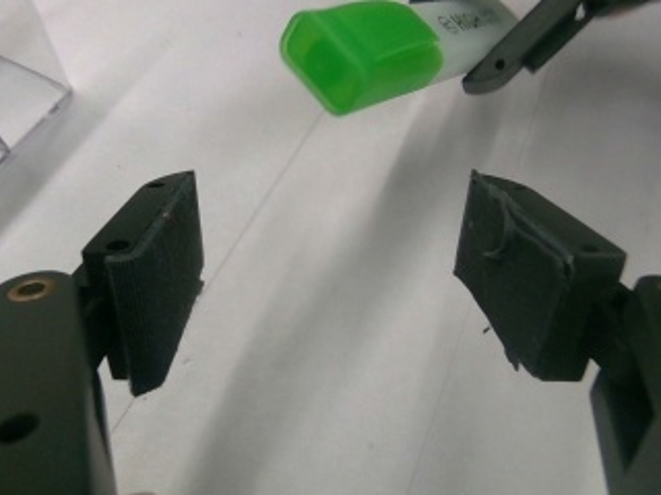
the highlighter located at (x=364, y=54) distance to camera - 10.6 cm
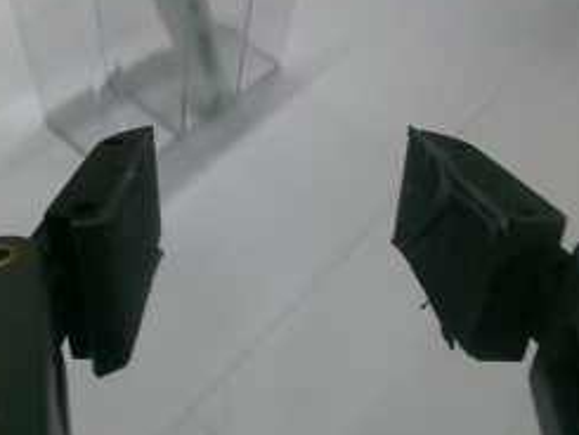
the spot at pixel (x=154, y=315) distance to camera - 20.0 cm
